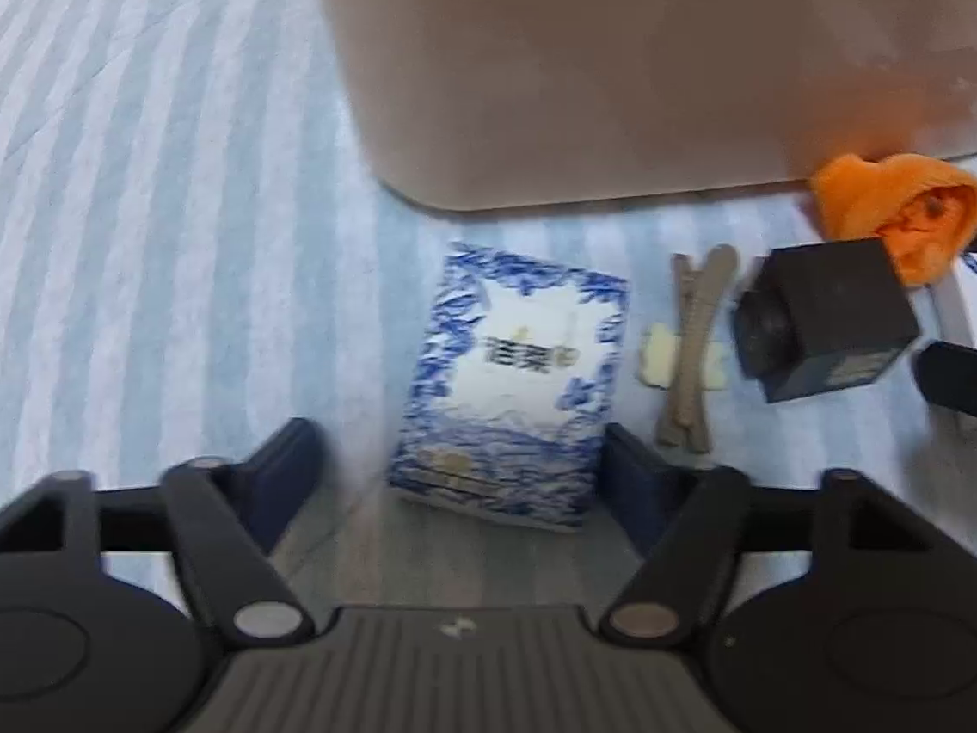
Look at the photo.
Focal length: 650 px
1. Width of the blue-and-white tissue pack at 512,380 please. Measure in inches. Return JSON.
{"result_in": 1.8}
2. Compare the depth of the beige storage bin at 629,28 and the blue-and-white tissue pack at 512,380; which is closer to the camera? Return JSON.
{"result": "beige storage bin"}
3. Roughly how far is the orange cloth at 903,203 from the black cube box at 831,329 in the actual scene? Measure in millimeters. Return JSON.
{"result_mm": 58}
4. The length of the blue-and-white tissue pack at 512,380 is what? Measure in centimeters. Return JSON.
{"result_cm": 6.4}
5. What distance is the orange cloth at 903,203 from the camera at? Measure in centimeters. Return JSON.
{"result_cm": 16.1}
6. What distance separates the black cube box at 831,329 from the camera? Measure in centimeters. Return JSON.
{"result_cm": 14.3}
